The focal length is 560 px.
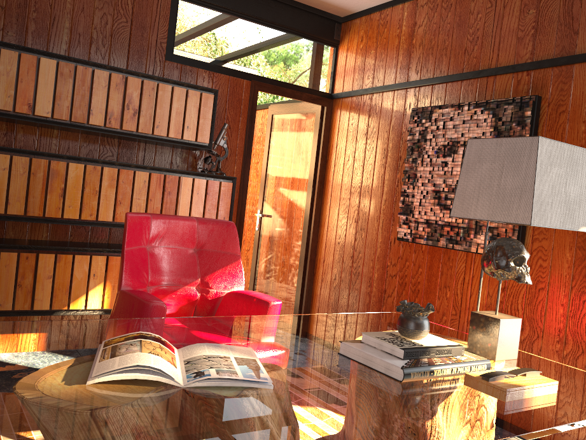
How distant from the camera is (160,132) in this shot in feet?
11.2

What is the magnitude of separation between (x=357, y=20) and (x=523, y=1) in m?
1.48

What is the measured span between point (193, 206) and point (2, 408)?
99.8 inches

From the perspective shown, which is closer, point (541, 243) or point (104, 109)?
point (541, 243)

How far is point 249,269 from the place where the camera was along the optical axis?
5.41 meters

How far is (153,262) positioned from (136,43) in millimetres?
1665

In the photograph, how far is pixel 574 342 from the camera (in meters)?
2.71

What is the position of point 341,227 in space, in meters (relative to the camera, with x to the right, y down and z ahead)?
(0.37, 0.06, 4.27)

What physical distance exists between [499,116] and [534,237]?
0.68m

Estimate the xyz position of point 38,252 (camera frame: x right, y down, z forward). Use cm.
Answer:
(-140, 18, 314)

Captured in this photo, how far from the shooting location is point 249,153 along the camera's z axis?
411 centimetres

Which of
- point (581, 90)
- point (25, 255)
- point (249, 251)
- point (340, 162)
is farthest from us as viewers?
point (249, 251)

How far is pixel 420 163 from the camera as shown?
11.7ft

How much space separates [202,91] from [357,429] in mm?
2802

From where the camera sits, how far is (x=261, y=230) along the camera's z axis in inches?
196

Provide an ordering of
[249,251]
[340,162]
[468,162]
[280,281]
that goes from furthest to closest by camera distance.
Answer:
1. [249,251]
2. [280,281]
3. [340,162]
4. [468,162]

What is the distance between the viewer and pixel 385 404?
4.36 feet

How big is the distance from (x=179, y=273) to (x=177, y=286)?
6 cm

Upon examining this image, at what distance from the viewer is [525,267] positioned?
1.86 metres

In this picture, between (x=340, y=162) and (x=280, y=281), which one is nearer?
(x=340, y=162)

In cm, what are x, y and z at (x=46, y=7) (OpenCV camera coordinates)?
(-144, -124, 331)

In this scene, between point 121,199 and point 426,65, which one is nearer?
point 121,199

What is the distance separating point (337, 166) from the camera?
14.4ft
